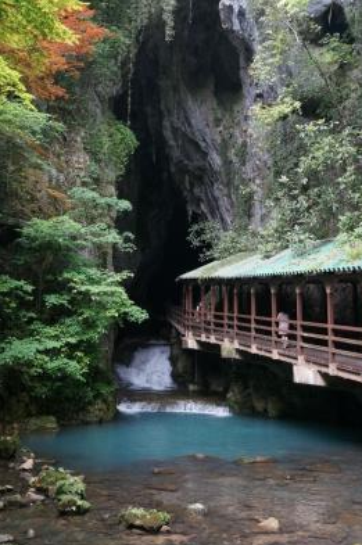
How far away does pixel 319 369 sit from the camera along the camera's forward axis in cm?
1394

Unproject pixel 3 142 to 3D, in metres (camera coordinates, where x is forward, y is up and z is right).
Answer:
(17.17, 4.11, -5.59)

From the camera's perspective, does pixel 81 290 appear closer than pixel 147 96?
Yes

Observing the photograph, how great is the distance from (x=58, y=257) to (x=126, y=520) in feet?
33.9

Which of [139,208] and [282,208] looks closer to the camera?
[282,208]

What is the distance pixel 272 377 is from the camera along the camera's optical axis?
19449mm

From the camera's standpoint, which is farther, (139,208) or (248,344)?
(139,208)

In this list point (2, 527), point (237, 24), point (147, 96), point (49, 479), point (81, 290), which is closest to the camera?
point (2, 527)

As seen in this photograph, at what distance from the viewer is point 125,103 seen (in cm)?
3006

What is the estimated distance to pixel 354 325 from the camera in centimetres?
1791

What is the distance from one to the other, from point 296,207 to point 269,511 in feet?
43.8

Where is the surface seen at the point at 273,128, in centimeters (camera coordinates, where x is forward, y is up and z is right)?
(2281, 607, 391)

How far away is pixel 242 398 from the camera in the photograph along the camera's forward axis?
20.1 meters

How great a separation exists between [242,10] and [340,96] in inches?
316

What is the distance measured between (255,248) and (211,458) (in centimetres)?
1359

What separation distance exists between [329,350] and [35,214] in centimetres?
1052

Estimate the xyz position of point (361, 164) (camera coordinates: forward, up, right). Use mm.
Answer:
(17672, 3530, 5876)

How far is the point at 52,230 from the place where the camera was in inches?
633

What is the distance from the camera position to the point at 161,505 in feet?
30.8

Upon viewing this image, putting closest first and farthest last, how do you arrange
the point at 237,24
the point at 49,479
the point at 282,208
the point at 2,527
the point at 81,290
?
the point at 2,527
the point at 49,479
the point at 81,290
the point at 282,208
the point at 237,24

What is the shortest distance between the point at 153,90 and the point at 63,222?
57.6 ft

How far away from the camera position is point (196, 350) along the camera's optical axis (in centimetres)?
2616

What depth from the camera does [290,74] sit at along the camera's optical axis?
21.7m
